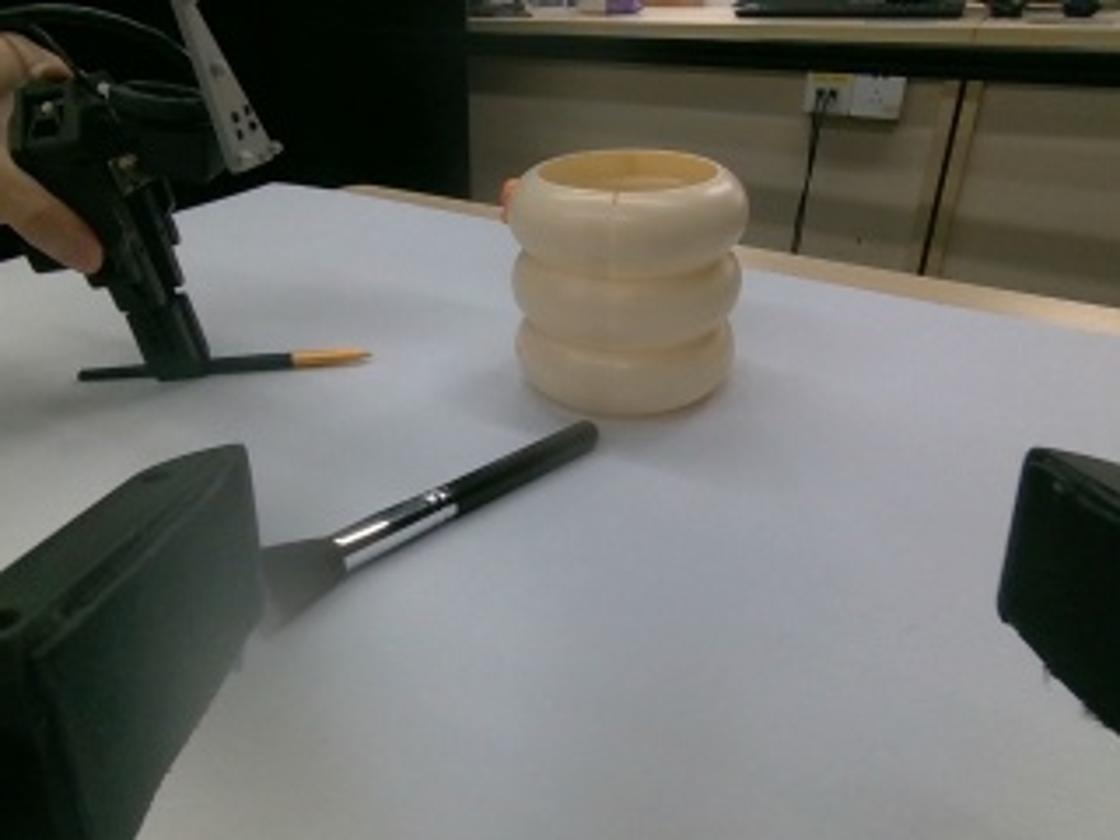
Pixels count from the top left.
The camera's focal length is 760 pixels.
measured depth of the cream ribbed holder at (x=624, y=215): 29 cm
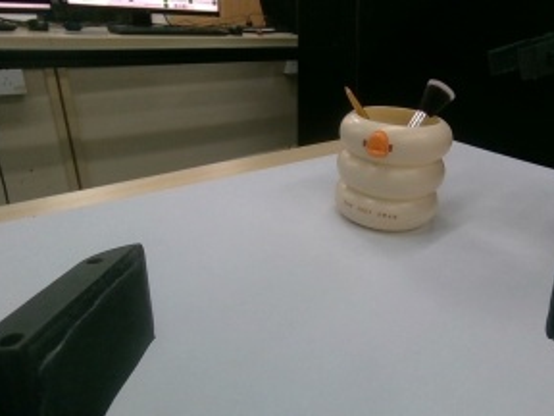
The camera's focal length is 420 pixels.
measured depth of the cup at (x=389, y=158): 35 cm
